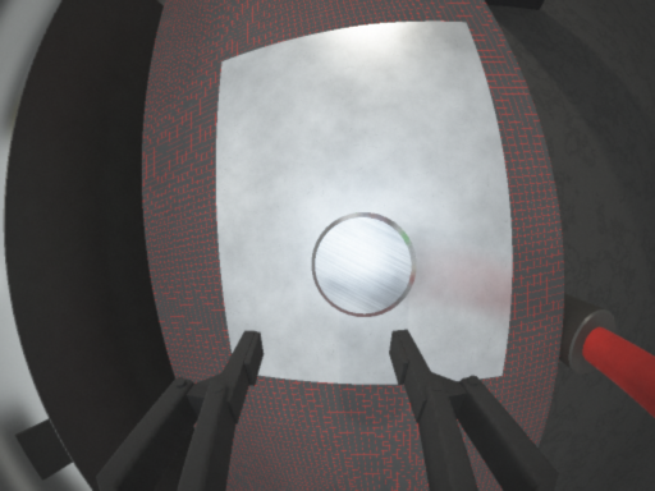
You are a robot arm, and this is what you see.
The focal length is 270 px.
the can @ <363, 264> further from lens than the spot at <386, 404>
no

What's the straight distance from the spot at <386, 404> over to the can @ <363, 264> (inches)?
approx. 8.8 inches

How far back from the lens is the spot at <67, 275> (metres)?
approx. 0.324 metres

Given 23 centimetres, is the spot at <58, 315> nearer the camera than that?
no

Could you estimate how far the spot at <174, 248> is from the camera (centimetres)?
approx. 35.4 centimetres

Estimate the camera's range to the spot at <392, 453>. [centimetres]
approx. 29.4 centimetres

